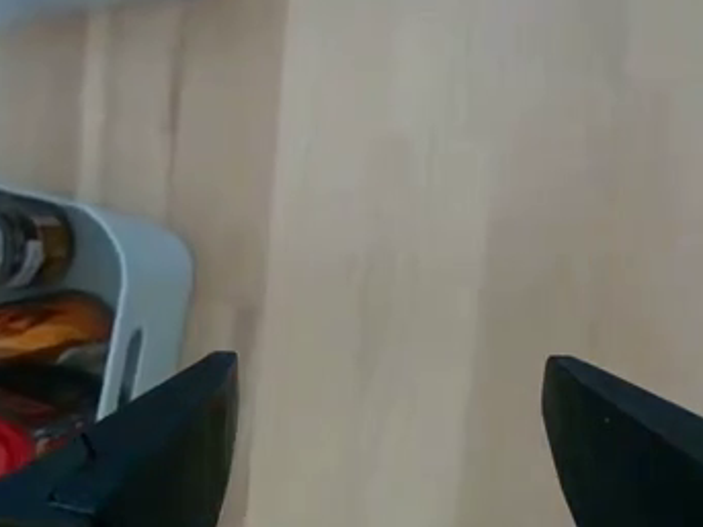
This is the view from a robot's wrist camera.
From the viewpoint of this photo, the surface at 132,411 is 3.2 inches away.
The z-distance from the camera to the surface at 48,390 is 10.6 inches.
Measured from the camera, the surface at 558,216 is 10.9 inches away.
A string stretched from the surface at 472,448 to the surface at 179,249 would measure 6.0 inches.
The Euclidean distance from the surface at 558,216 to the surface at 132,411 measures 9.0 inches.
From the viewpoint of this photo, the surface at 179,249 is 11.3 inches away.
